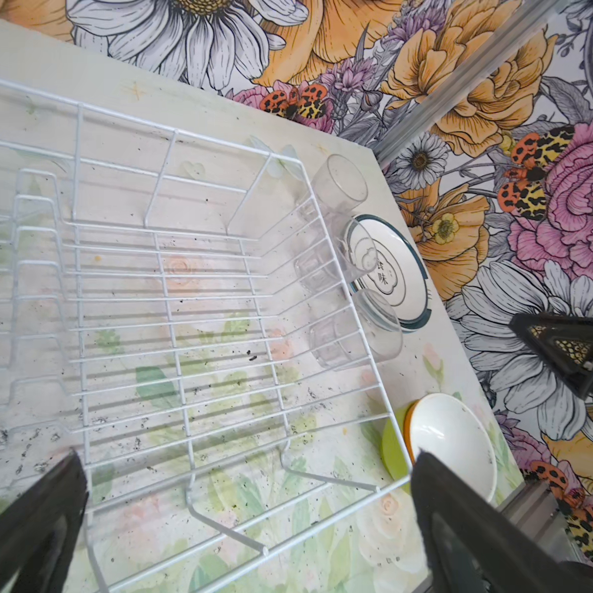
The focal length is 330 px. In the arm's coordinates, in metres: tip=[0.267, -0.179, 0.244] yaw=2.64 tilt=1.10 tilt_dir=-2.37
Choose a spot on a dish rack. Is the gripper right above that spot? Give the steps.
Dish rack: pixel (46, 293)
Going straight down, the gripper lands at: (101, 499)
Error right in the image ≈ -0.080 m
Error up in the image ≈ 0.152 m
Image right, in the arm's axes = (cos(yaw), sin(yaw)) = (cos(2.64), sin(2.64)) = (-0.877, 0.481)
Image up, in the arm's axes = (-sin(yaw), cos(yaw)) = (-0.481, -0.877)
Move = error right · image right + error up · image up = -0.080 · (-0.877, 0.481) + 0.152 · (-0.481, -0.877) = (-0.003, -0.172) m
Goal = tip + move = (0.267, -0.179) + (-0.003, -0.172) = (0.264, -0.351) m
Length of the move = √((-0.003)² + (-0.172)²) = 0.172 m
Lined up (within 0.02 m)? 0.172 ≥ 0.02, so no
